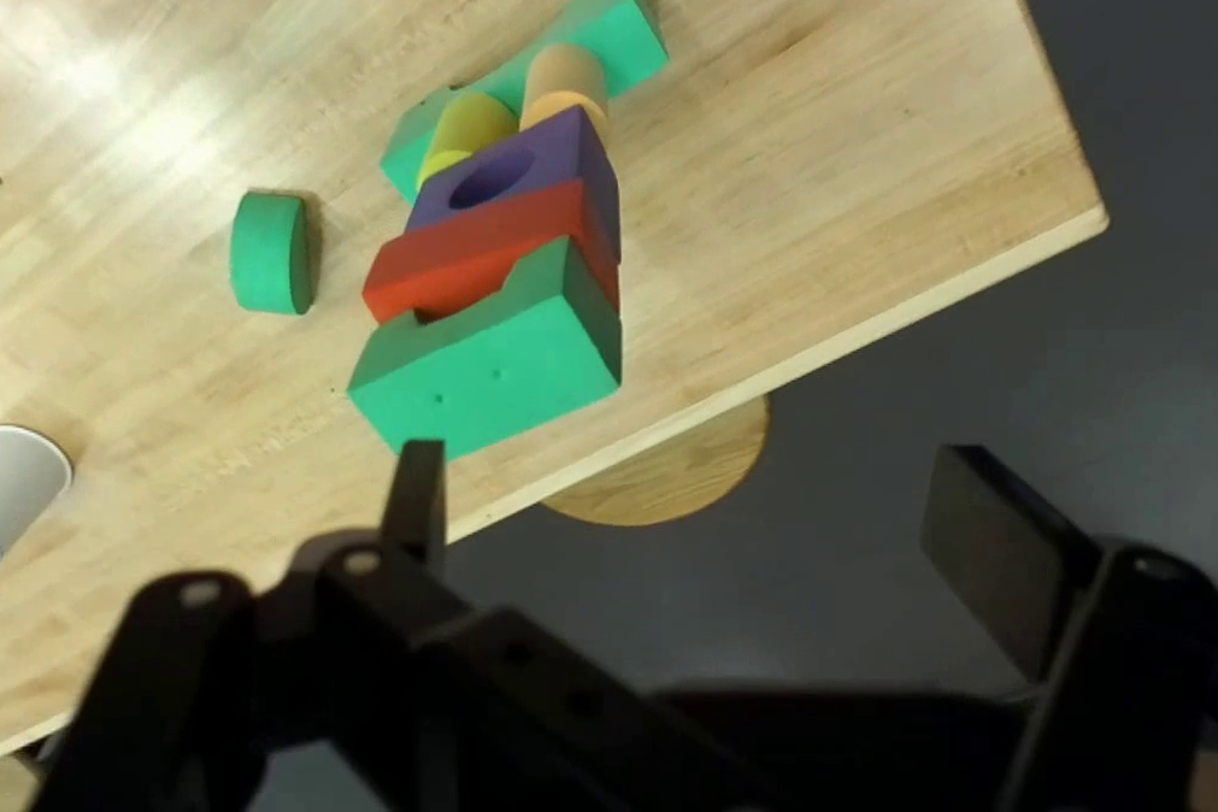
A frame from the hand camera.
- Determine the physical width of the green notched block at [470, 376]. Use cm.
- Close to 4.1 cm.
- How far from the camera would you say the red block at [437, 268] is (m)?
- The depth is 0.281 m.
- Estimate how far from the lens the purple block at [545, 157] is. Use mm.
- Depth: 329 mm.
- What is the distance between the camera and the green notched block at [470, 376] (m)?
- It's about 0.257 m away.
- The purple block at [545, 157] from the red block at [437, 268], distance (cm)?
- About 7.6 cm apart.
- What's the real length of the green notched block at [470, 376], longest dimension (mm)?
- I'd say 81 mm.
